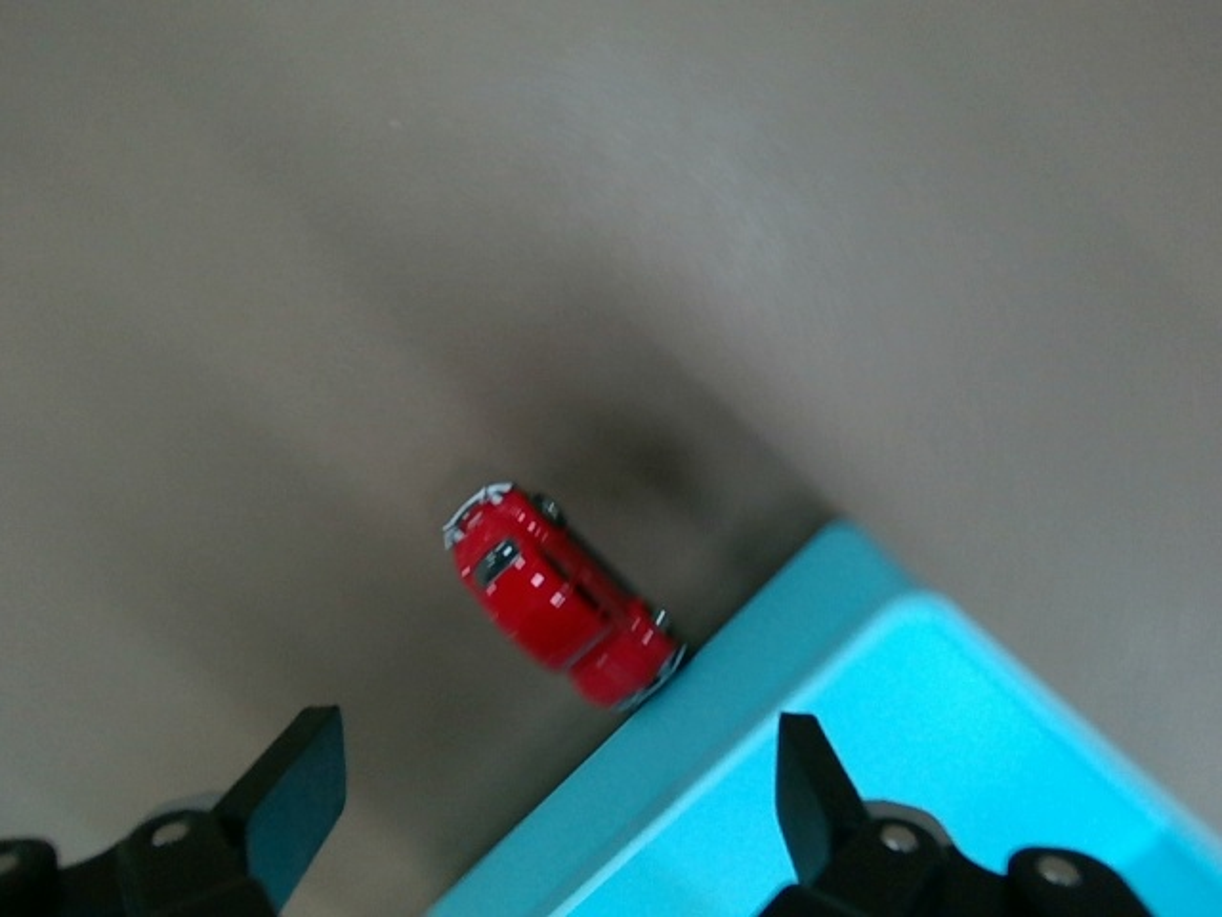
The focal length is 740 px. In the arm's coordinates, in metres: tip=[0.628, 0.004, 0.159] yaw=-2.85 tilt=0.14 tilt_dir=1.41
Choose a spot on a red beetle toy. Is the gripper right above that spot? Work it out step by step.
Red beetle toy: pixel (537, 577)
Going straight down, the gripper lands at: (609, 510)
Offset right in the image ≈ -0.027 m
Offset up in the image ≈ -0.017 m
Image right, in the arm's axes = (cos(yaw), sin(yaw)) = (cos(-2.85), sin(-2.85)) = (-0.958, -0.287)
Image up, in the arm's axes = (-sin(yaw), cos(yaw)) = (0.287, -0.958)
Move = offset right × image right + offset up × image up = -0.027 × (-0.958, -0.287) + (-0.017) × (0.287, -0.958) = (0.021, 0.024) m
Goal = tip + move = (0.628, 0.004) + (0.021, 0.024) = (0.649, 0.028) m
Length of the move = √(0.021² + 0.024²) = 0.032 m
Lined up (within 0.02 m)? 0.032 ≥ 0.02, so no
